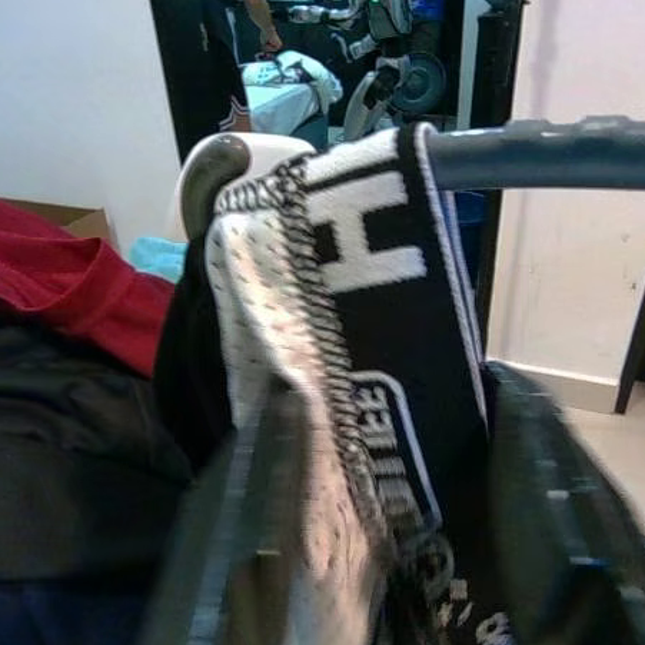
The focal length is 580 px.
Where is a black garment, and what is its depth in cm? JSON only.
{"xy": [45, 471], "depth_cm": 26.9}
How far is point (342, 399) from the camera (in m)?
0.099
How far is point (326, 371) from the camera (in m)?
0.097
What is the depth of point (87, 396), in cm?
29.8
